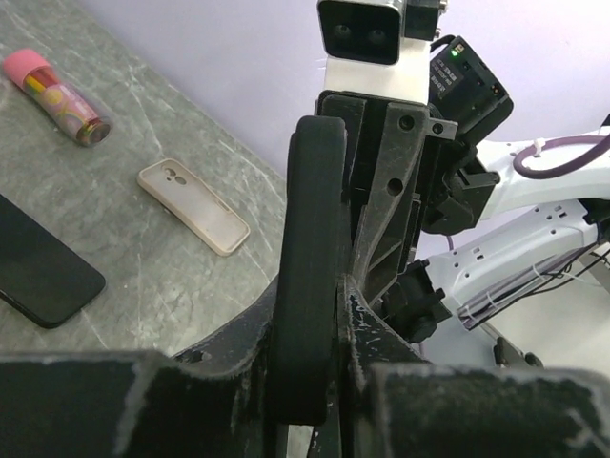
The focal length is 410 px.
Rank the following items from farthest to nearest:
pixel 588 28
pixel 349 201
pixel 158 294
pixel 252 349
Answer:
pixel 588 28 → pixel 158 294 → pixel 349 201 → pixel 252 349

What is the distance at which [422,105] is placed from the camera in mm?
210

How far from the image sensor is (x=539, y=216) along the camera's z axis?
1.522ft

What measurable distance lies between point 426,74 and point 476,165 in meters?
0.17

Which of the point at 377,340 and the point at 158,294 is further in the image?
the point at 158,294

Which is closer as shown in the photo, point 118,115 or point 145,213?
point 145,213

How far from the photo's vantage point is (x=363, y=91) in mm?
222

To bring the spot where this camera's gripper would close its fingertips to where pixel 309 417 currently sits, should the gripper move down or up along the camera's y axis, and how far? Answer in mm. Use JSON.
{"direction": "down", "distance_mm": 20}

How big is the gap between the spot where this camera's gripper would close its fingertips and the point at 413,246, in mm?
117

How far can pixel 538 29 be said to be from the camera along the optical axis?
23.42 inches

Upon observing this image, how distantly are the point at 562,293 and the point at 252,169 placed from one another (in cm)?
84.9

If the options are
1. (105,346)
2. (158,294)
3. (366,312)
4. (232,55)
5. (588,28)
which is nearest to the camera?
(366,312)

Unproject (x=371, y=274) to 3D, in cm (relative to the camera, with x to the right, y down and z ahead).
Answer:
(3.8, 2.6, 23.1)

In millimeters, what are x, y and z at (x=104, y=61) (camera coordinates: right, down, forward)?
(-305, -255, 648)

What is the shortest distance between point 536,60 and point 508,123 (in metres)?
0.10

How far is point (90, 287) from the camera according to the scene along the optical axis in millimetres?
395

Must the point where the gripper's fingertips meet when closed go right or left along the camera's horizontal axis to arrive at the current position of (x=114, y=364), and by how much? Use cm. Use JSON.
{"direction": "left", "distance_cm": 2.1}

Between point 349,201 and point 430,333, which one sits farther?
point 430,333

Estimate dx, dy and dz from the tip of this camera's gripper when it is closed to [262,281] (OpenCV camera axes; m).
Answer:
(-0.060, 0.051, 0.406)

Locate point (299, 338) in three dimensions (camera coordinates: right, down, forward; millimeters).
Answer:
(-1, 23, 87)

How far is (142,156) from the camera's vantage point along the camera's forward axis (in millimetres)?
564

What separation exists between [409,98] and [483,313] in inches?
28.89

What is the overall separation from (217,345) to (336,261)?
31 millimetres

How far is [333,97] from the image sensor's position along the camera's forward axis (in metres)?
0.21

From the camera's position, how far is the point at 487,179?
1.129 feet

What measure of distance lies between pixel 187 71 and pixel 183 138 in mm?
189

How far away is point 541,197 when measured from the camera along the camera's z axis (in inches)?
14.87
